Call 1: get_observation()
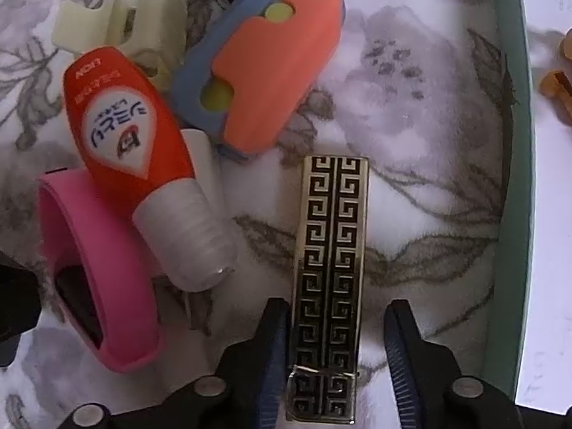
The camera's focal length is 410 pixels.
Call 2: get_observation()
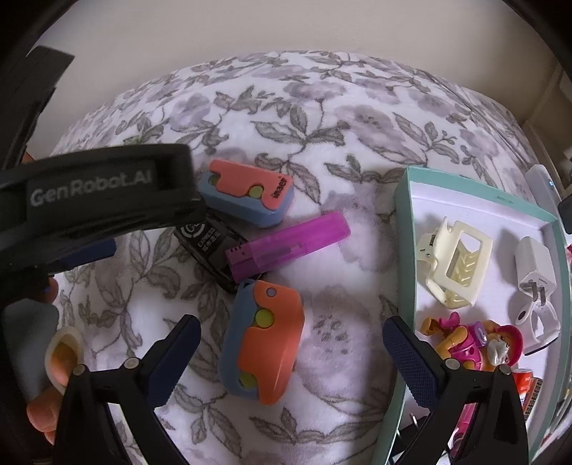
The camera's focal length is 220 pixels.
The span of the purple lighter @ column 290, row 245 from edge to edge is 2.0 centimetres.
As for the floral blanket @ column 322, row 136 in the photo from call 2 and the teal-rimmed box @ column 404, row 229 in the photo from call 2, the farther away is the floral blanket.
